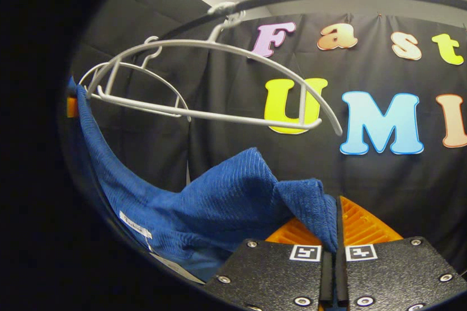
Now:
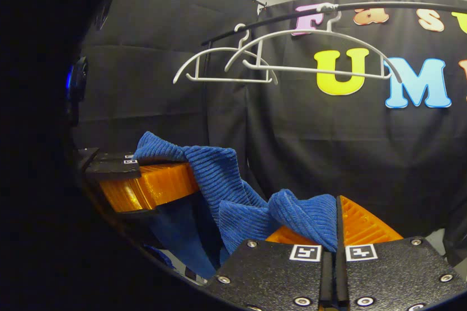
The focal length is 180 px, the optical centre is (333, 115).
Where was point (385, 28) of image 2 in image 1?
[352, 54]
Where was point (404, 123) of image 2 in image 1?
[361, 174]
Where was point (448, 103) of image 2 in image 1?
[420, 149]
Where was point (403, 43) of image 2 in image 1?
[370, 73]
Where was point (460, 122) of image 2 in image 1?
[432, 170]
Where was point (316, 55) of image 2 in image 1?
[268, 84]
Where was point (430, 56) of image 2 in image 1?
[401, 91]
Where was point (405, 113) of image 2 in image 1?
[364, 162]
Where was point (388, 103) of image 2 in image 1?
[343, 149]
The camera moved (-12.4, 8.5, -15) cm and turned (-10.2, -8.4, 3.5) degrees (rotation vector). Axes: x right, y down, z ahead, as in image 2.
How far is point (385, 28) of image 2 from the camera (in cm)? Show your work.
Match in image 1: (352, 54)
Lens distortion: too large to triangulate
Depth by eye ≈ 93.7 cm
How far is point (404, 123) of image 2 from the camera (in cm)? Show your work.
Match in image 1: (361, 174)
Lens distortion: too large to triangulate
Depth by eye ≈ 83.8 cm
